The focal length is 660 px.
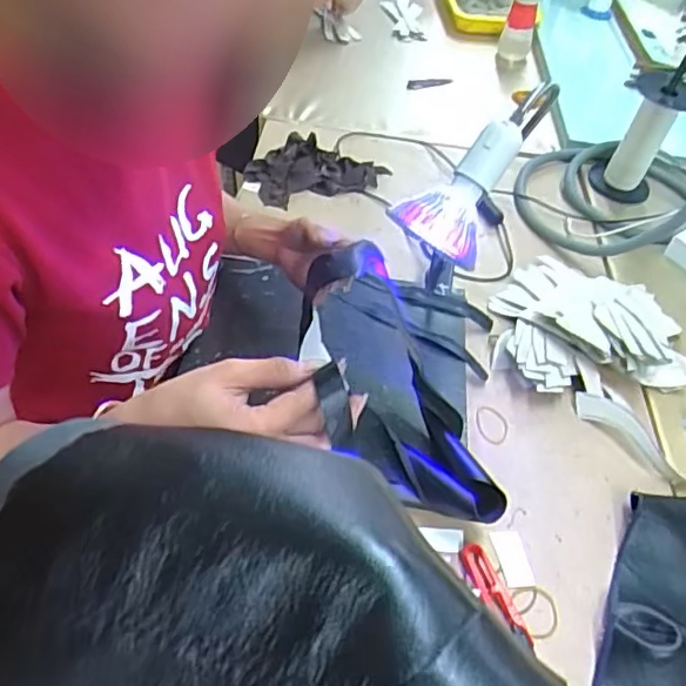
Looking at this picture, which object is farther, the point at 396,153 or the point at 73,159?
the point at 396,153

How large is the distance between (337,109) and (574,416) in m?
0.674

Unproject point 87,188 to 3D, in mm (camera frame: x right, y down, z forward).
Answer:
(-190, -115, 494)

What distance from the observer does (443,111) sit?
122.5 cm

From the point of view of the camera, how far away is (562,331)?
766 millimetres

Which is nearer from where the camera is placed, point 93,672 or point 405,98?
point 93,672

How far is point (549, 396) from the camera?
746 mm

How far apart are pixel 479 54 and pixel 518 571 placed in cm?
110.8

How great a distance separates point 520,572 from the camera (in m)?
0.604

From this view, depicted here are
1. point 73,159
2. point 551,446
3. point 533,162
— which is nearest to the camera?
point 73,159

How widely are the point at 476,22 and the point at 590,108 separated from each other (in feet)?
1.007

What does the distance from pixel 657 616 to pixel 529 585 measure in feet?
0.346

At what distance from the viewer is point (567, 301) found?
81.1 centimetres

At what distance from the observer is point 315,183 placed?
38.53 inches

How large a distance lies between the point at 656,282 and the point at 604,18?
2.904 feet

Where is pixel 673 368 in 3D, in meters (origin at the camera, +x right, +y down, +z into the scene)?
(0.386, 0.029, 0.776)

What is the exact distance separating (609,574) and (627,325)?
29.4 centimetres

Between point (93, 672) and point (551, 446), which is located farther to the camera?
point (551, 446)

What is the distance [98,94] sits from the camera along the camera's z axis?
464 millimetres

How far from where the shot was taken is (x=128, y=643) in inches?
3.95

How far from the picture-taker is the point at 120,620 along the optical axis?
0.100 metres

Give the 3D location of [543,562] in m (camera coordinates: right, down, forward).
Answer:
(0.185, 0.203, 0.615)

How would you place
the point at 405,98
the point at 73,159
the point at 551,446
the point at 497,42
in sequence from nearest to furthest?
the point at 73,159 → the point at 551,446 → the point at 405,98 → the point at 497,42
